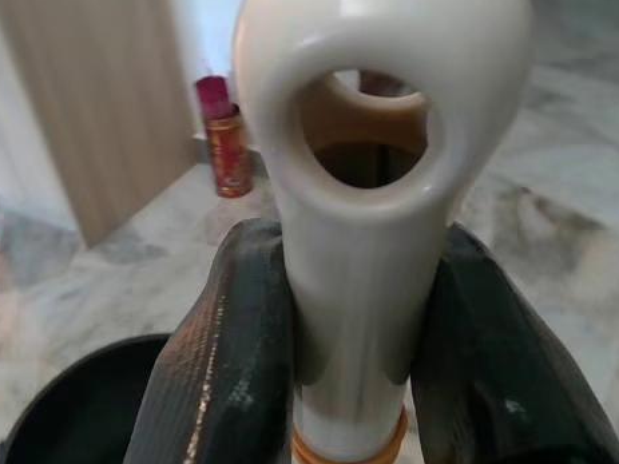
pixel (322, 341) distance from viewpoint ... 8.0cm
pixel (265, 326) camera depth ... 6.9cm
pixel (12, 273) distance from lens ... 121.4cm
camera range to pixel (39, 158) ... 109.2cm
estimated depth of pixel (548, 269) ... 114.3cm
